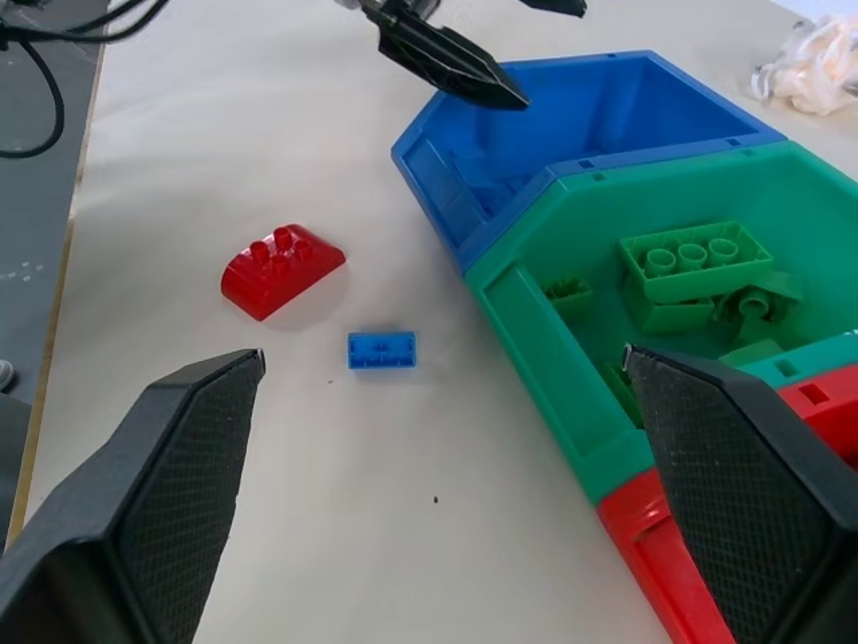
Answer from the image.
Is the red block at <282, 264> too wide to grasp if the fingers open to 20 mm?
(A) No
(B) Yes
B

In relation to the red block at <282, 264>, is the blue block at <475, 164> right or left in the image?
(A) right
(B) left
A

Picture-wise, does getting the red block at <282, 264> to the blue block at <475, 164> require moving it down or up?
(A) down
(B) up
B

